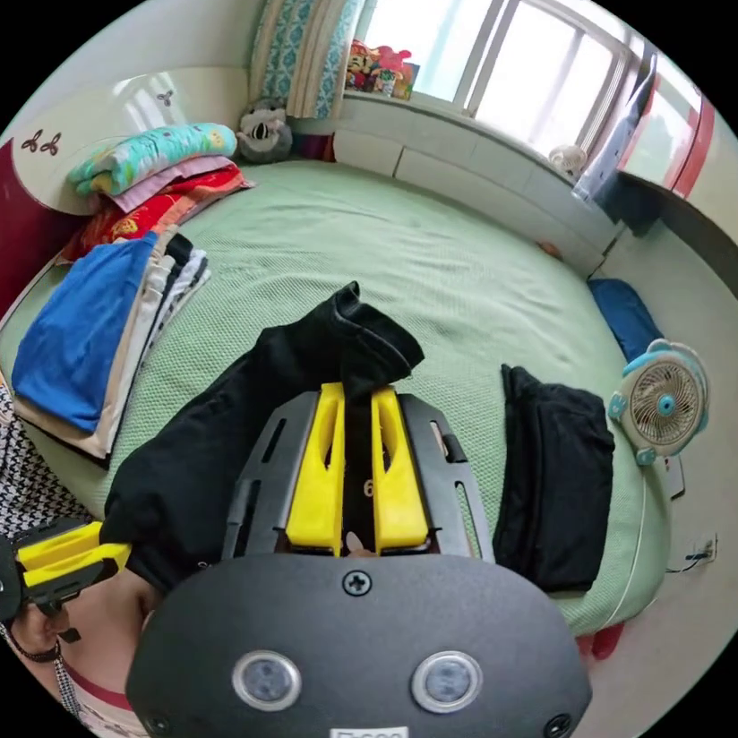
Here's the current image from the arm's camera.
From the lens, the surface at (459, 191) is about 112 centimeters away.
From the lens, the surface at (175, 305) is about 35 centimeters away.
From the lens, the surface at (183, 214) is about 53 centimeters away.
From the lens, the surface at (524, 399) is about 35 centimeters away.
From the lens, the surface at (390, 305) is about 47 centimeters away.
From the lens, the surface at (547, 420) is about 32 centimeters away.
The surface at (297, 240) lies at roughly 56 centimeters from the camera.
